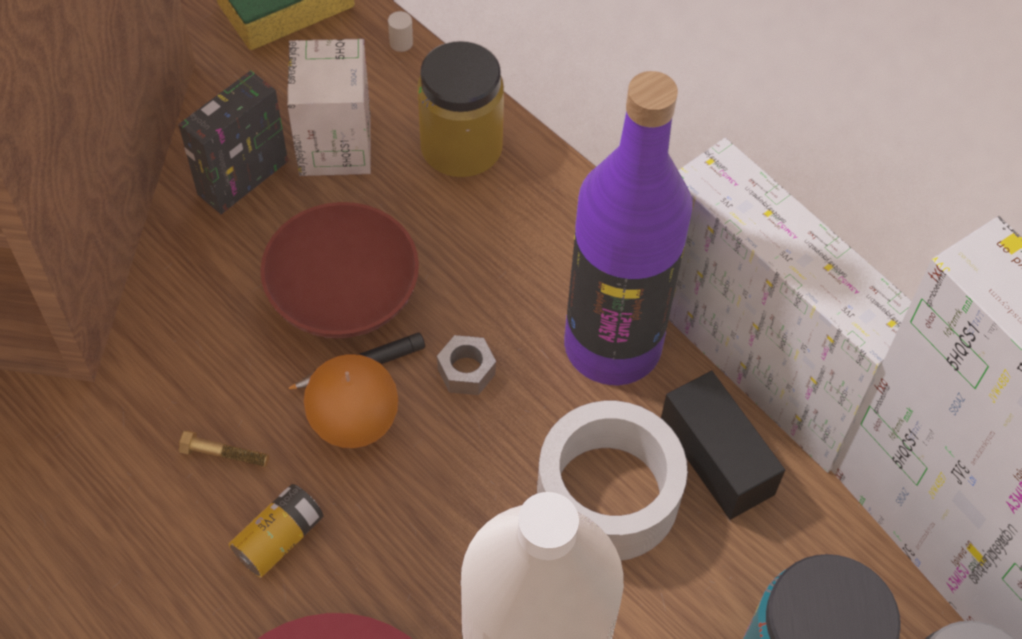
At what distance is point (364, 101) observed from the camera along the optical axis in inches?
46.03

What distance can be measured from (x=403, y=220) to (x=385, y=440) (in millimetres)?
198

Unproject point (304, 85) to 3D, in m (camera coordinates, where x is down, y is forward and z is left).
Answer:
(-0.181, 1.161, 0.160)

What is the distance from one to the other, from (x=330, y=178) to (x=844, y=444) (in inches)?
18.43

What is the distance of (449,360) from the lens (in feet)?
3.68

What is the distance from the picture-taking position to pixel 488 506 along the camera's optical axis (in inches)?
42.62

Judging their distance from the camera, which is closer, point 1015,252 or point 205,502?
point 1015,252

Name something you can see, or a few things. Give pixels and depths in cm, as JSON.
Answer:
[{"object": "cap", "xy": [400, 31], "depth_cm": 128.1}, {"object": "box", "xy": [235, 141], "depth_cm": 116.1}]

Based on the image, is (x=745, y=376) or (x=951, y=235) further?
(x=951, y=235)

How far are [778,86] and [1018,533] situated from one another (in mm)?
1300

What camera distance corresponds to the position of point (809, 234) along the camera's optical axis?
101.5 cm

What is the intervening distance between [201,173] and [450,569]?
37.4cm

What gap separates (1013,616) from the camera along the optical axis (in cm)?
98.4

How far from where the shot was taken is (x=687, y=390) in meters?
1.08

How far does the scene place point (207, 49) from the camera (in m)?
1.30

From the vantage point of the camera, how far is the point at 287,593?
1.05 m

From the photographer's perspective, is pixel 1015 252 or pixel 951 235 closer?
pixel 1015 252

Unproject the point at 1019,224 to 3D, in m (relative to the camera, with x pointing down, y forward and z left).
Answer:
(-0.128, 2.024, -0.688)
